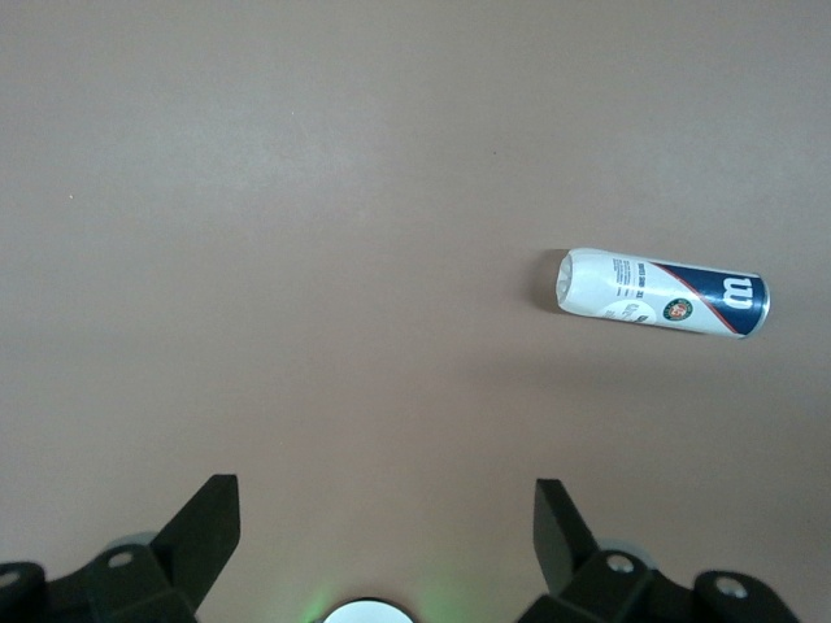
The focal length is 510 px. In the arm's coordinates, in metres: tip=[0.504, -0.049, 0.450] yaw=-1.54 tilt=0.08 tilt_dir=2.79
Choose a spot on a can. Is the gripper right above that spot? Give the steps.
Can: pixel (601, 284)
Spot straight below the gripper: (422, 306)
Gap right in the picture: about 0.192 m
Gap up in the picture: about 0.031 m
Picture right, in the arm's axes = (cos(yaw), sin(yaw)) = (cos(-1.54), sin(-1.54)) = (0.031, -1.000)
Picture up, in the arm's axes = (-sin(yaw), cos(yaw)) = (1.000, 0.031)
Move = gap right * picture right + gap up * picture up = 0.192 * (0.031, -1.000) + 0.031 * (1.000, 0.031) = (0.037, -0.191) m
Goal = tip + move = (0.504, -0.049) + (0.037, -0.191) = (0.541, -0.240) m
Length of the move = sqrt(0.037^2 + (-0.191)^2) = 0.195 m
Lined up (within 0.02 m)? 0.195 >= 0.02, so no
